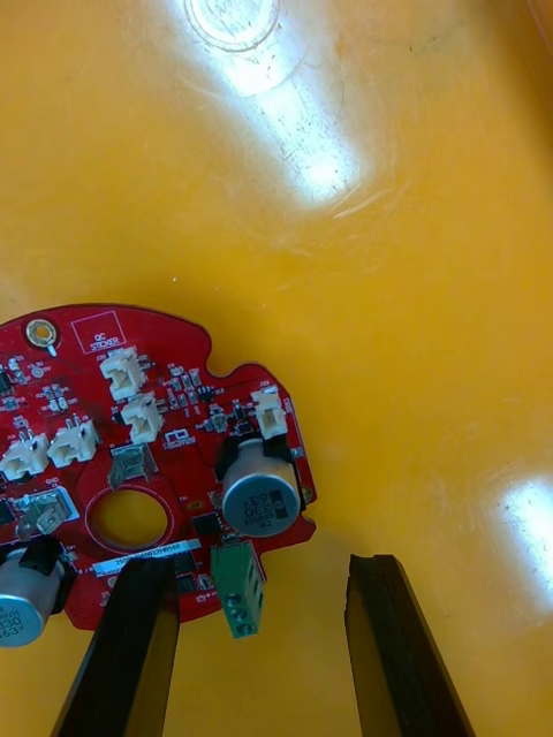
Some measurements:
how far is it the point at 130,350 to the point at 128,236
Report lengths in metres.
About 0.029 m.

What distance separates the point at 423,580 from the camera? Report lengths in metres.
About 0.125 m.

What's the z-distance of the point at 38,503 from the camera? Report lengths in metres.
About 0.107 m.

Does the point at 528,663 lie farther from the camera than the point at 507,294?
Yes.

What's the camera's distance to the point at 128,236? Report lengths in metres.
About 0.104 m.

